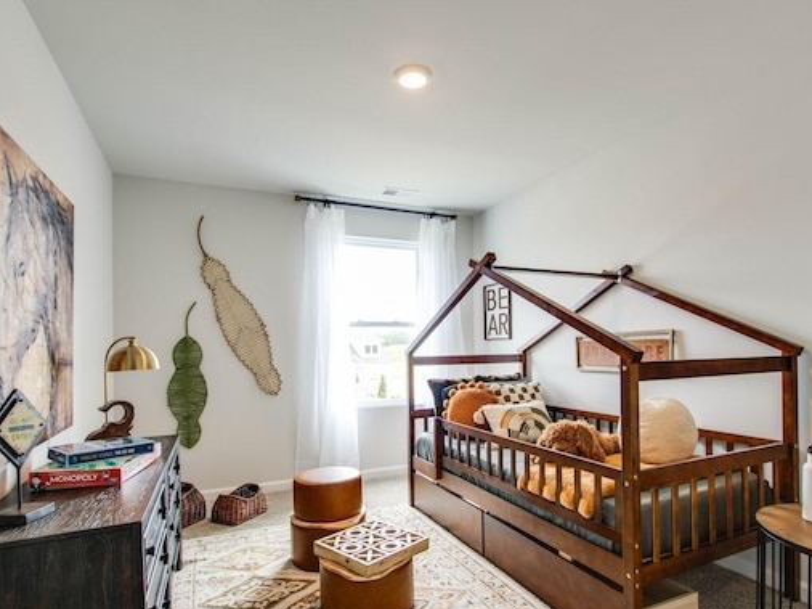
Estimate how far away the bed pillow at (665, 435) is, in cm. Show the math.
Edges: (665, 397), (665, 463)
Physical size ≈ 30.2 cm
Size in pixels = 463 - 397 = 66 px
Focal length ≈ 510 px
Distance from the camera = focal length × physical size / size in pixels = 510 × 30.2 / 66 = 233.4 cm
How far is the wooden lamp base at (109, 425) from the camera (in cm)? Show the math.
Edges: (86, 435), (130, 435)
Physical size ≈ 20.1 cm
Size in pixels = 130 - 86 = 44 px
Distance from the camera = focal length × physical size / size in pixels = 510 × 20.1 / 44 = 233.0 cm
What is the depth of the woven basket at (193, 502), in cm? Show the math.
Edges: (184, 482), (184, 529)
Physical size ≈ 32.3 cm
Size in pixels = 529 - 482 = 47 px
Distance from the camera = focal length × physical size / size in pixels = 510 × 32.3 / 47 = 350.5 cm
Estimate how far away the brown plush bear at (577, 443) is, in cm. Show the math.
Edges: (544, 429), (619, 449)
Physical size ≈ 36.2 cm
Size in pixels = √((619 - 544)² + (449 - 429)²) = 78 px
Distance from the camera = focal length × physical size / size in pixels = 510 × 36.2 / 78 = 236.7 cm
